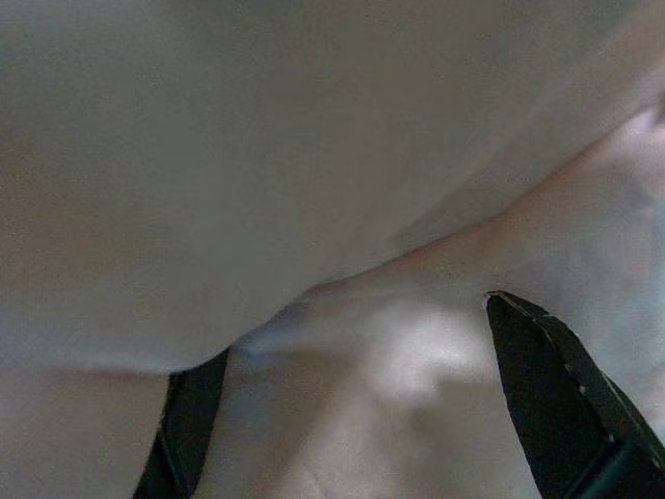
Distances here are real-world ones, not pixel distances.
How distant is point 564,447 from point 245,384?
66 mm

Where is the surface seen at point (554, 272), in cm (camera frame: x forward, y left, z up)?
(10.3, -5.4, -0.6)

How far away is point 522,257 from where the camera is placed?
0.102m

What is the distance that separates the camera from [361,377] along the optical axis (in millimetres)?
104

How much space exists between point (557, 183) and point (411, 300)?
0.153ft

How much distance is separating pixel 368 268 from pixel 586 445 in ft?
0.186

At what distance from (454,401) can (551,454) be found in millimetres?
27

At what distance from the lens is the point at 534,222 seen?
102 mm

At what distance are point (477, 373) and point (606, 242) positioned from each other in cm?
4.5

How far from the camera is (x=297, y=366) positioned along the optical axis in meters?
0.101

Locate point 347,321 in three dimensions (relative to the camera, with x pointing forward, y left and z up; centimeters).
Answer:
(10.4, -0.3, -1.8)

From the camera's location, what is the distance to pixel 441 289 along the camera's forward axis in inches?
4.13

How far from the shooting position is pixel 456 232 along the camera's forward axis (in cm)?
10.7

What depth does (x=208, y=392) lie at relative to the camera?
78 millimetres

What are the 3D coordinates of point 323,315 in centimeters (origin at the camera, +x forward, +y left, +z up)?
(10.3, 0.3, -1.6)

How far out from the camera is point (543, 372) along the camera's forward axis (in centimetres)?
8.1

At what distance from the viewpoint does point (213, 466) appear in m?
0.106

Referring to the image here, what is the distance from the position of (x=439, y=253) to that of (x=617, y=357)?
5.2 cm
